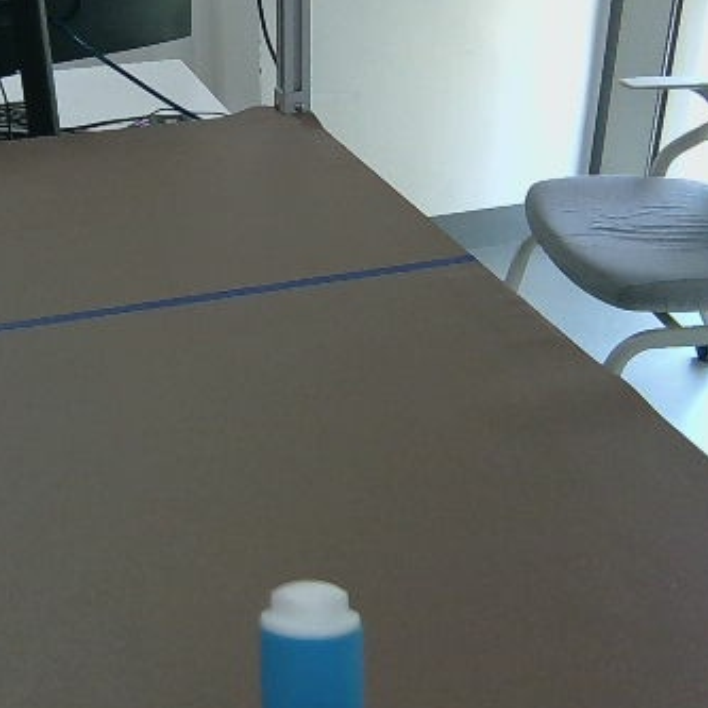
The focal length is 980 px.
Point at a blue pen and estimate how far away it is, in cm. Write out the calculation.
Pixel: (311, 675)
Edge pixels: (262, 685), (364, 685)
Size in pixels = 364 − 262 = 102 px
Actual size ≈ 1.6 cm
Distance = focal length × actual size / size in pixels = 980 × 1.6 / 102 = 15.4 cm
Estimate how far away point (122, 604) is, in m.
0.423
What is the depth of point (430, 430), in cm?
53.1
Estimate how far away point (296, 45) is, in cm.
102.0
